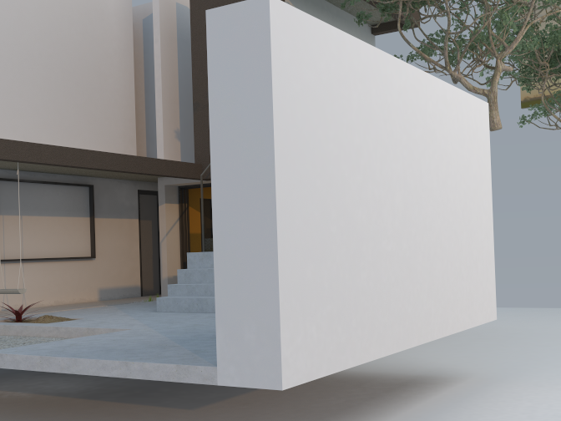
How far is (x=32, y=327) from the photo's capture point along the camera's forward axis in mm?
8069

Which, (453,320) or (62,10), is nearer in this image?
(453,320)

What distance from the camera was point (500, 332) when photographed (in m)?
11.9

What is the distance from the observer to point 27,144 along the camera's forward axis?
981cm

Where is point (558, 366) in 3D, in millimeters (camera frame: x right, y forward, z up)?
(3255, 8404, -1825)

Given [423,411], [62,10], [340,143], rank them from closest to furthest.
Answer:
1. [340,143]
2. [423,411]
3. [62,10]

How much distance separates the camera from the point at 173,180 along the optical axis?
44.2 ft

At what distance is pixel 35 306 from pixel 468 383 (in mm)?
7442

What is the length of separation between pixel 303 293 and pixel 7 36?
9229mm

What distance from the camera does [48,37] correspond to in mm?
12671

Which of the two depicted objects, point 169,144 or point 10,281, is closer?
point 10,281

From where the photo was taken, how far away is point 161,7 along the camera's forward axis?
1382cm

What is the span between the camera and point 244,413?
667cm

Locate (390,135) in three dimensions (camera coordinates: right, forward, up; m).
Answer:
(0.87, 5.80, 0.59)

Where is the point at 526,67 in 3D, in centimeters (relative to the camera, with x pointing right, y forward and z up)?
(533, 1578, 310)

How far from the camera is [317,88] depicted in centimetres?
488

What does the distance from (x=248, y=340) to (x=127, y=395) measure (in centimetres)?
381

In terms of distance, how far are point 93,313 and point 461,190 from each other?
5.00 meters

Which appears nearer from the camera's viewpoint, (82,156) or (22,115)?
(82,156)

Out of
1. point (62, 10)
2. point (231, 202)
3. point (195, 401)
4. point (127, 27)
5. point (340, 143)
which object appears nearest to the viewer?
point (231, 202)

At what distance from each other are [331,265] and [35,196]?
8496 millimetres

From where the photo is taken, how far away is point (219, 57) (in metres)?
4.67

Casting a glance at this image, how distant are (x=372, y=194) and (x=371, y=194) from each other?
13 millimetres
